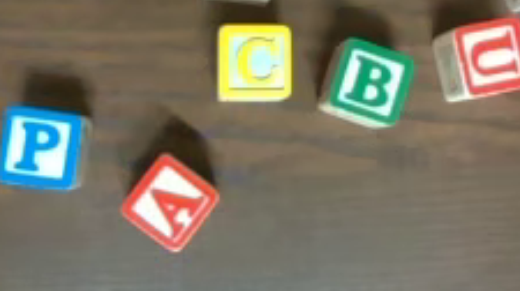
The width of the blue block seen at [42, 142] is 1.3 in.
